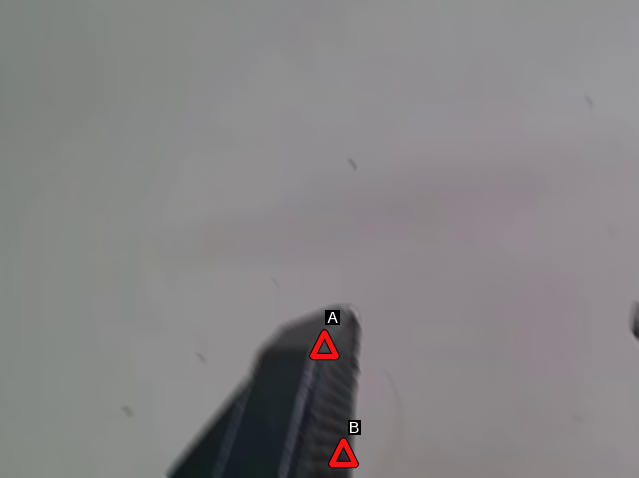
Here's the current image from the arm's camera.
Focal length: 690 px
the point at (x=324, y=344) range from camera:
81 mm
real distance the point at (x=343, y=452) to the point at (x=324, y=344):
14 mm
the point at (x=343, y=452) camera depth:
83 mm
